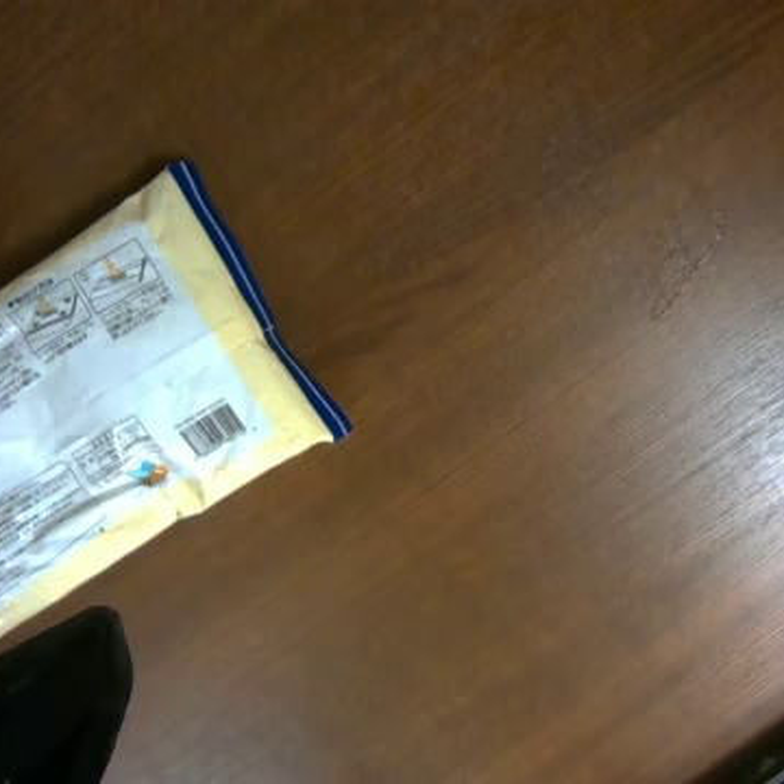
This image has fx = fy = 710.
From this vantage point, how far off is the barcode (centimetres)? Just the number.

31.0

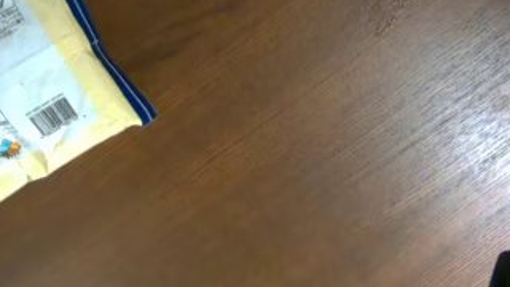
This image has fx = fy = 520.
From this vantage point, how far off is the barcode (centimetres)? Just the number.

31.0

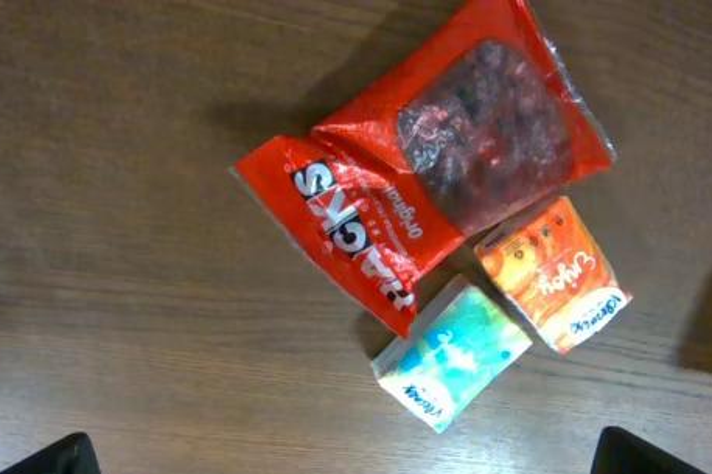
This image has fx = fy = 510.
From this vantage point, how far off is the red snack bag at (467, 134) (centimetres)? Just the number.

23.3

